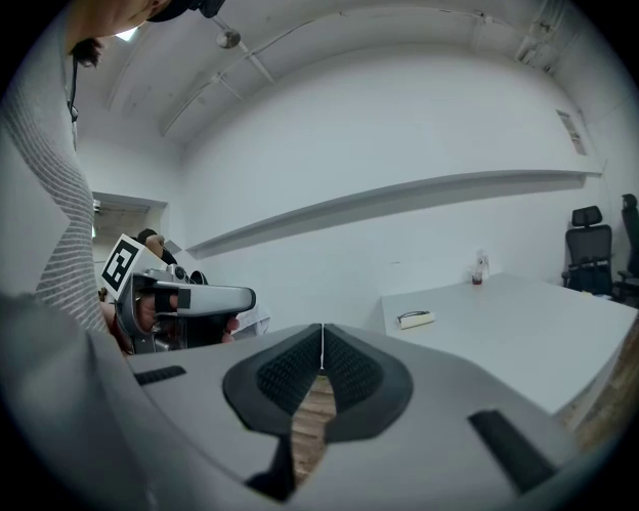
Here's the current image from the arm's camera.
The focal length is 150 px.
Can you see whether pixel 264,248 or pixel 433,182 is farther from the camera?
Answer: pixel 264,248
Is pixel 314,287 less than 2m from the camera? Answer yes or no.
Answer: yes
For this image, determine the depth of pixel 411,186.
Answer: 0.906m
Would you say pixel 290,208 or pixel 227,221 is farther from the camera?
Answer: pixel 227,221
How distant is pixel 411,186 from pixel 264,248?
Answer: 1.283m
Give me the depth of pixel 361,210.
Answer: 1.077m
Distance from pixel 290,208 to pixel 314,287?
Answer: 0.650m
